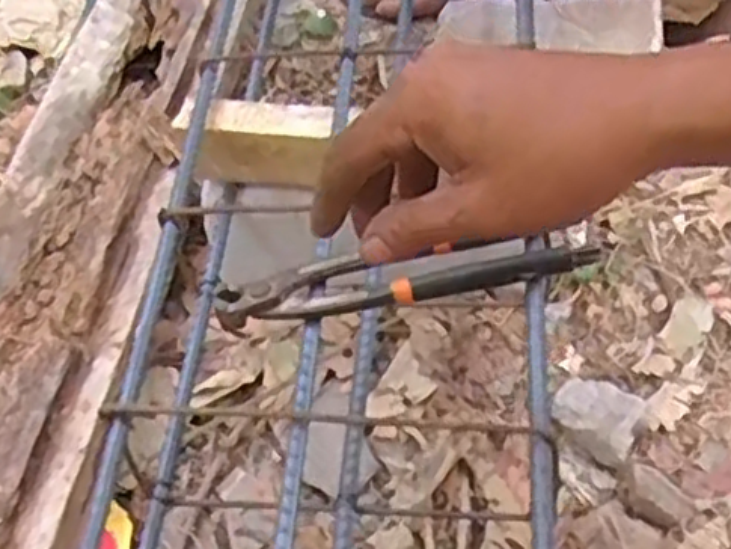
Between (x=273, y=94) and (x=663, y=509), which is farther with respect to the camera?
(x=273, y=94)

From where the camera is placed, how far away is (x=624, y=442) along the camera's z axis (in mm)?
653

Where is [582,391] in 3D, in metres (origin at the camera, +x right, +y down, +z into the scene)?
(0.153, 0.083, 0.671)

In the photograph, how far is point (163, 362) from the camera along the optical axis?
0.751 m

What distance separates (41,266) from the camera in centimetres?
73.0

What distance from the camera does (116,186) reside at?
2.527ft

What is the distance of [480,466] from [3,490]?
0.311 m

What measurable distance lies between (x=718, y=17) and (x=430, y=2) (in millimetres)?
261

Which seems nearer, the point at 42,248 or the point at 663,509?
the point at 663,509

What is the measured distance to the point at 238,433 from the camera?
2.344 ft

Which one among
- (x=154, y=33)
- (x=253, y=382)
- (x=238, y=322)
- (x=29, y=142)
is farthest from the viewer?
(x=154, y=33)

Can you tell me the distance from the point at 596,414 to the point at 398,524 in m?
0.157

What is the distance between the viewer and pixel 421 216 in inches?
14.61

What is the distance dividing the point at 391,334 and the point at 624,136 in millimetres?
420

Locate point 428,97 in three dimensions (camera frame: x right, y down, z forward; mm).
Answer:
(23, -65, 349)

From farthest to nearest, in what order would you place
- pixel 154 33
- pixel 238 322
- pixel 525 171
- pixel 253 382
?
1. pixel 154 33
2. pixel 253 382
3. pixel 238 322
4. pixel 525 171

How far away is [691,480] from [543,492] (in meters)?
0.229

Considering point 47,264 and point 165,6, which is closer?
point 47,264

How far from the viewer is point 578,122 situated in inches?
12.96

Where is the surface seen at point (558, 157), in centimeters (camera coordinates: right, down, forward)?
(6.8, -4.1, 33.5)

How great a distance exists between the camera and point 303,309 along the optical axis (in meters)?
0.526

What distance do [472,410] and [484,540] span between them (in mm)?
93

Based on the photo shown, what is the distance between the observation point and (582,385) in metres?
0.675
